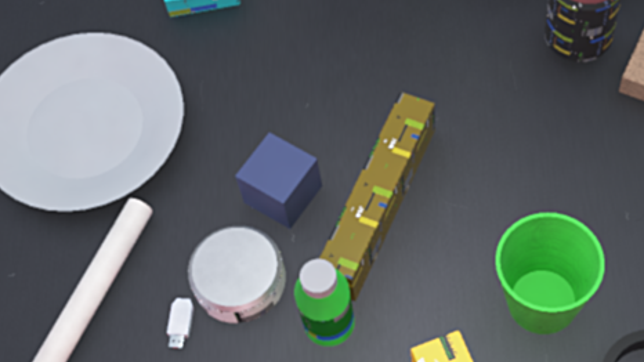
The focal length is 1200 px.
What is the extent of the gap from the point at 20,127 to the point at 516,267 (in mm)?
512

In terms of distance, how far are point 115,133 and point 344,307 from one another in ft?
1.065

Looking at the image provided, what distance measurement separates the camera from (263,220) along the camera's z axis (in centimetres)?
114.2

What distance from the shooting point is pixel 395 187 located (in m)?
1.090

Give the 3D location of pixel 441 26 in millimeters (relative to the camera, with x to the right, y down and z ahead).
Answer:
(123, -159, 1227)

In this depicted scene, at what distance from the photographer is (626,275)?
108.0 cm

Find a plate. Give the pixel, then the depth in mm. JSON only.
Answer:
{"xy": [79, 122], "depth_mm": 1208}

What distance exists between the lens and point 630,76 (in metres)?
1.146

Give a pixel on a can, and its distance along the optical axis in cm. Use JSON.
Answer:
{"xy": [237, 274], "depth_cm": 107.9}

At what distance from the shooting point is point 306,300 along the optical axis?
1007 mm

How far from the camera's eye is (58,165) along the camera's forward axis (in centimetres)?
118.7

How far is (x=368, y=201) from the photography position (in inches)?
42.60

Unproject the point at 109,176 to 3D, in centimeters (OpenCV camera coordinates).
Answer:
(-20.5, -0.5, 117.2)

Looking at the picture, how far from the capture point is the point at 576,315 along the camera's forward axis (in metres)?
1.066

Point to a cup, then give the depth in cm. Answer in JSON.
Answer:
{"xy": [547, 271], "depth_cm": 108.5}
